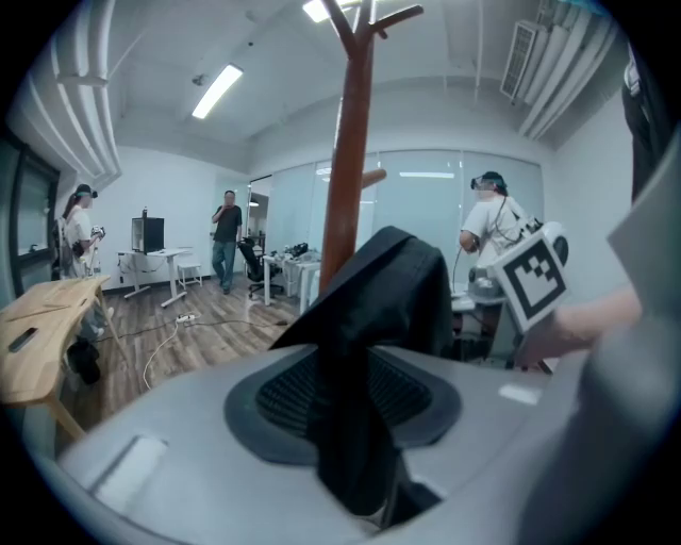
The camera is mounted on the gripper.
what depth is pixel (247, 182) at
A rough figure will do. 3.5 m.
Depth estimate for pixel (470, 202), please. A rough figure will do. 1.6 m.
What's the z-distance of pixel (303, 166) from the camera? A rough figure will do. 2.7 m.
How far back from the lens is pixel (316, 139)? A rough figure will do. 2.5 m.
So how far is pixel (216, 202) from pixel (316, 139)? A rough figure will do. 2.6 m.
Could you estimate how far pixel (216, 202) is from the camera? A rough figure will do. 3.0 m.
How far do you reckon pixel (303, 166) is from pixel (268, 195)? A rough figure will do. 1.2 m.
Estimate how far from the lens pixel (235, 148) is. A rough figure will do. 3.0 m.
